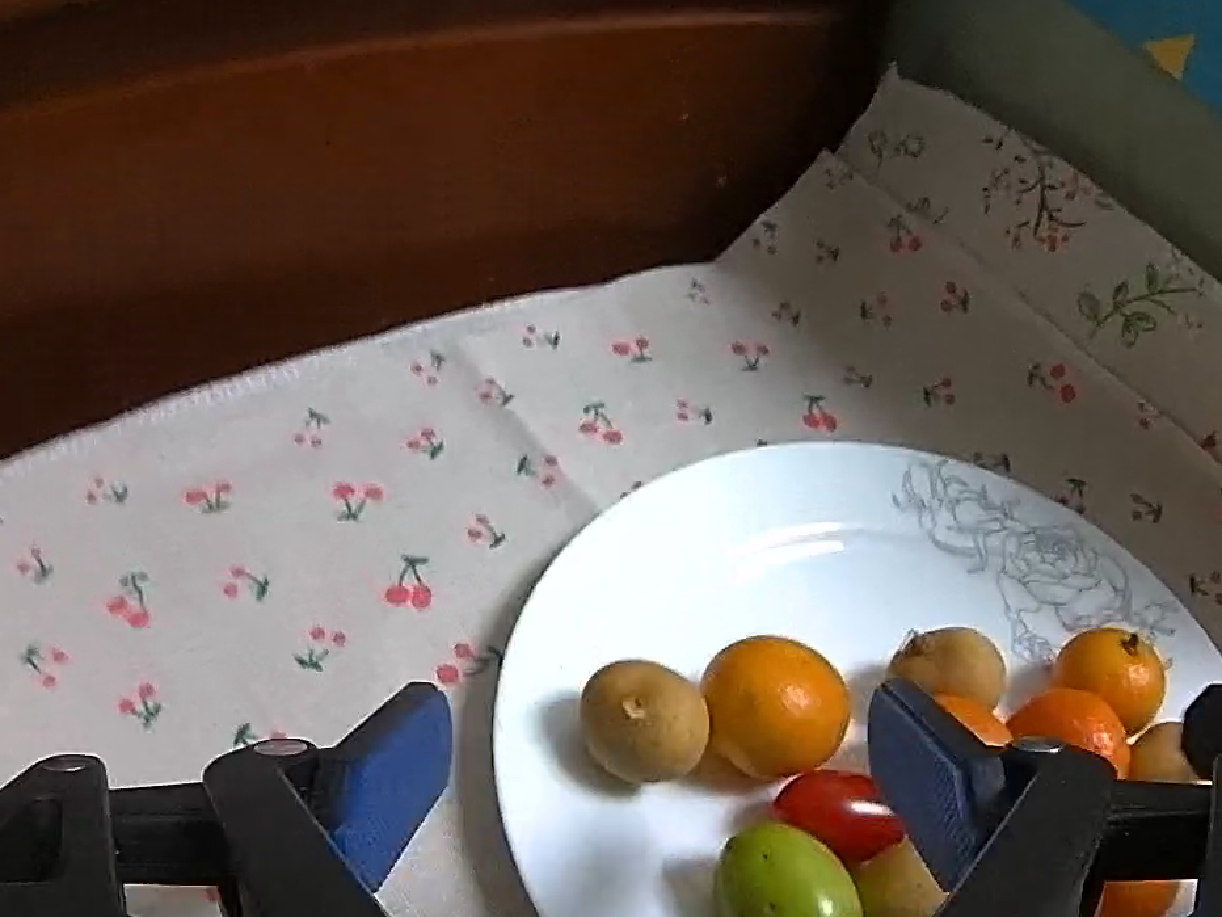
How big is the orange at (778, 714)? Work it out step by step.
Actual size ~ 3.2 cm
Endpoints: (767, 635), (787, 776)
Size in the image = sqrt((787 - 767)**2 + (776 - 635)**2) = 142 px
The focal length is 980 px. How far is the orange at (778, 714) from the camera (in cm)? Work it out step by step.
Distance = focal length * actual size / size in the image = 980 * 3.2 / 142 = 22.1 cm
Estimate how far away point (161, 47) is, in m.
0.242
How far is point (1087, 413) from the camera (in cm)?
31.1
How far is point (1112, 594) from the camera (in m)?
0.268
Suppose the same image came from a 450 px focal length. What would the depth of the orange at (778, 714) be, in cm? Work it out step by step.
Distance = focal length * actual size / size in the image = 450 * 3.2 / 142 = 10.1 cm
